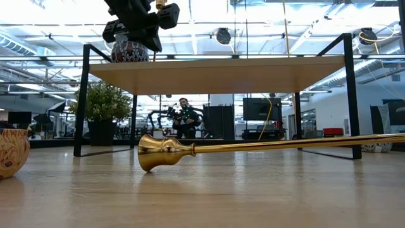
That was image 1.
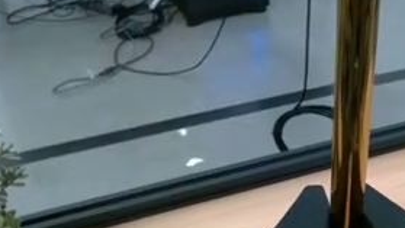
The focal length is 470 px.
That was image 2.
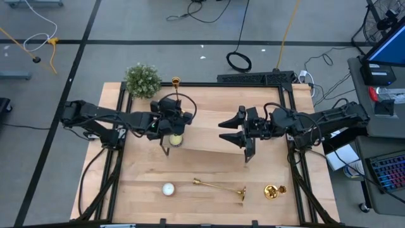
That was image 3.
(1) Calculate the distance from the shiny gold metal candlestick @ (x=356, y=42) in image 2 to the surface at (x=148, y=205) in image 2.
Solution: 368 mm
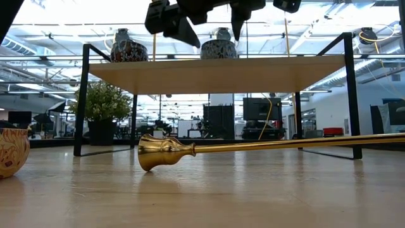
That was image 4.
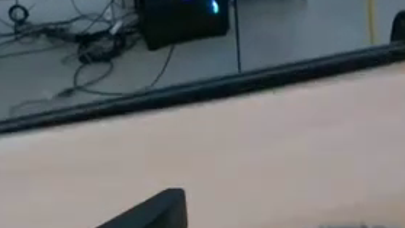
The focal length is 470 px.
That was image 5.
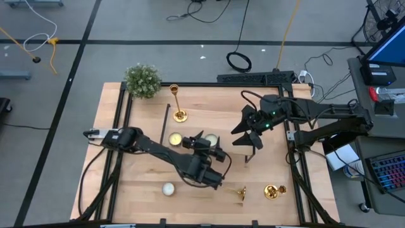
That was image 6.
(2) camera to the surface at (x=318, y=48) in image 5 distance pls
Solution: 2325 mm
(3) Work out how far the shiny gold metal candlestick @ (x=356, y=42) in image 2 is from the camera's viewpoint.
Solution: 67 mm
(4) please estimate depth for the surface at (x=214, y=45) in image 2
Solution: 2193 mm
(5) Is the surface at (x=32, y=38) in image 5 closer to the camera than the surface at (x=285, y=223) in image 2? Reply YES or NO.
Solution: NO
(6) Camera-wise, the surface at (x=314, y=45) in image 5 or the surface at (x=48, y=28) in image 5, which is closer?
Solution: The surface at (x=314, y=45) in image 5
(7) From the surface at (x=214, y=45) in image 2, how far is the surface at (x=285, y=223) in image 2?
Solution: 2137 mm
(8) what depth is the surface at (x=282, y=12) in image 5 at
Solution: 2758 mm
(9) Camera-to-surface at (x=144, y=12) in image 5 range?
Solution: 2446 mm
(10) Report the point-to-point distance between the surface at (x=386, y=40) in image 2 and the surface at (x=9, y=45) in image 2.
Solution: 1754 mm
